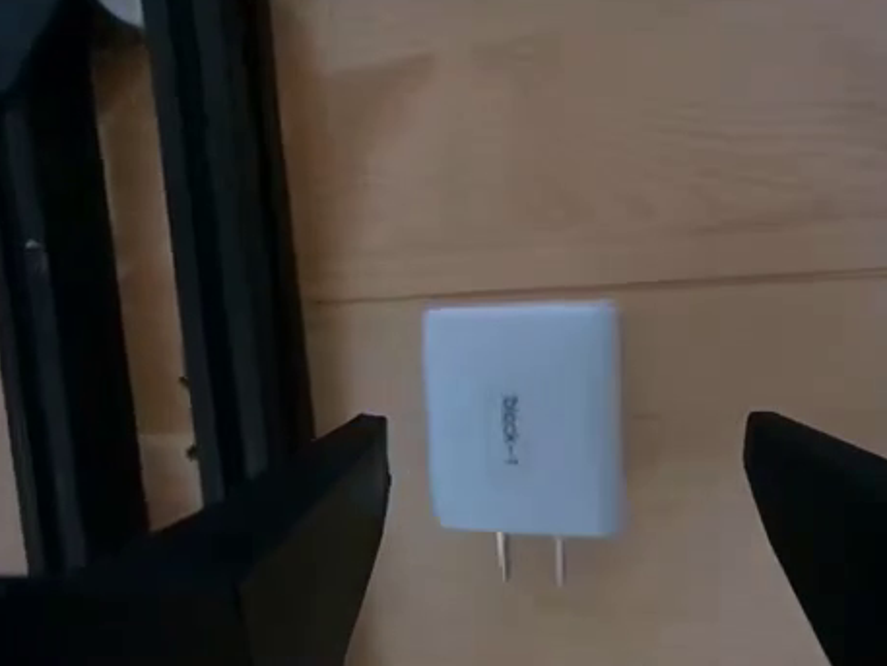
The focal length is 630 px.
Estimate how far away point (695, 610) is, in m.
0.144
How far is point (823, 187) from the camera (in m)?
0.131
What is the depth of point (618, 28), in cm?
13.7
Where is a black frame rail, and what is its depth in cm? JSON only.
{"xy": [214, 265], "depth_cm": 14.5}
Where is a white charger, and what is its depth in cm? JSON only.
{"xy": [523, 420], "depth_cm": 12.2}
